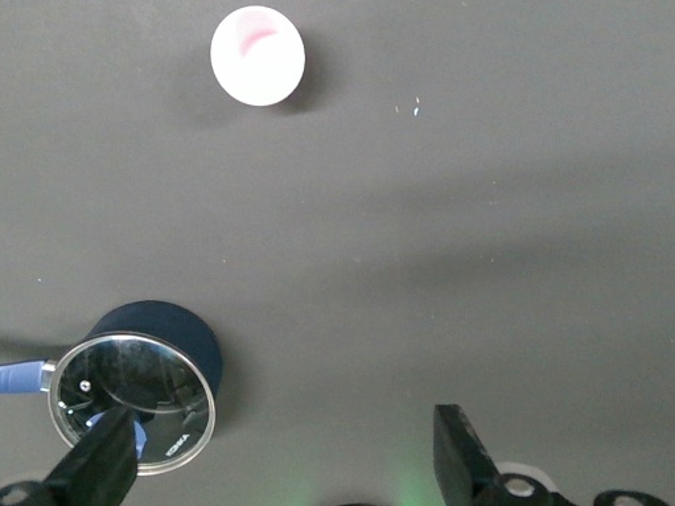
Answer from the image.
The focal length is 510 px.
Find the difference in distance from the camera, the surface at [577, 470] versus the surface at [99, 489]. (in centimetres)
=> Roughly 54.6 cm
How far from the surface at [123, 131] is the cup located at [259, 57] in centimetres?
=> Roughly 16.3 cm
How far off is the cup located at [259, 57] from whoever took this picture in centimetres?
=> Roughly 45.4 cm
